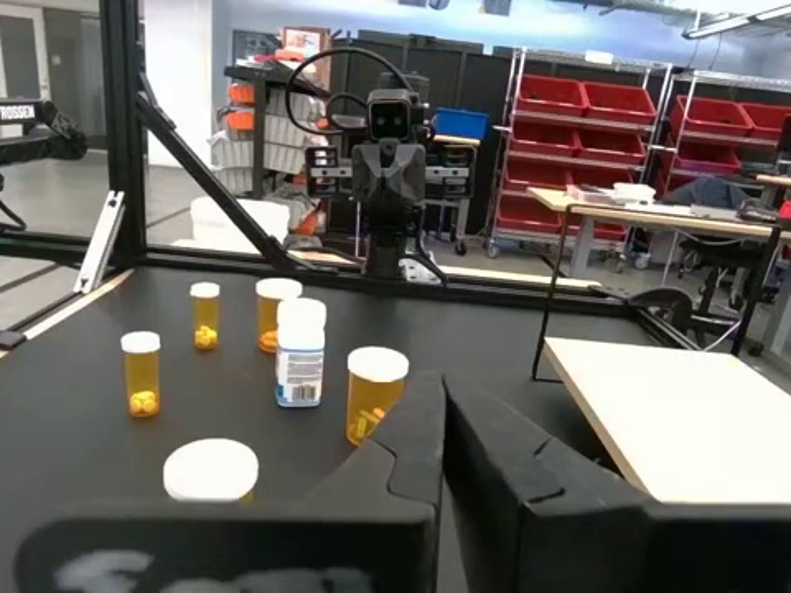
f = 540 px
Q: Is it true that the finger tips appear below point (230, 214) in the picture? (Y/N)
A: Y
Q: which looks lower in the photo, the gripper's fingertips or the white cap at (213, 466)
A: The white cap at (213, 466)
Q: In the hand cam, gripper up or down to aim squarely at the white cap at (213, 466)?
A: Down
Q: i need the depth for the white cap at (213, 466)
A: About 26.5 centimeters
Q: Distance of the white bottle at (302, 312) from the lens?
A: About 43.5 centimeters
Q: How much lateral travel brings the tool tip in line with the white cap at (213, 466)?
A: Left 9.7 centimeters
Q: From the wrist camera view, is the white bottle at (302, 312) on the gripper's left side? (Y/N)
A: Y
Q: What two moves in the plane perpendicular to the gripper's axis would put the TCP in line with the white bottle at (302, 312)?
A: Left 7.9 centimeters, down 10.7 centimeters
